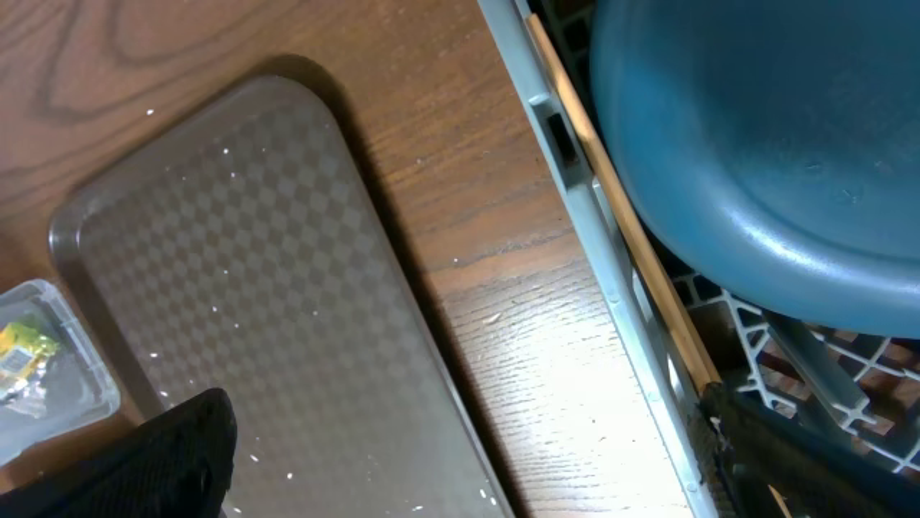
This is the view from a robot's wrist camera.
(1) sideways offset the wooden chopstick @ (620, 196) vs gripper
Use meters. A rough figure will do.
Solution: It comes to 0.06 meters right.
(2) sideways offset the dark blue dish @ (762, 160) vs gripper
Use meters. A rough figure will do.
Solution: It comes to 0.09 meters right.
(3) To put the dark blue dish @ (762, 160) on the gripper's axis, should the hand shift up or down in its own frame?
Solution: It's up in the gripper's frame.
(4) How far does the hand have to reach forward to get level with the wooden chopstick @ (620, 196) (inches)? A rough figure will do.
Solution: Roughly 4 inches.
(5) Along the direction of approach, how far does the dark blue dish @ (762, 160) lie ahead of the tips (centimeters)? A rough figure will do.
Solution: About 6 centimeters, forward only.
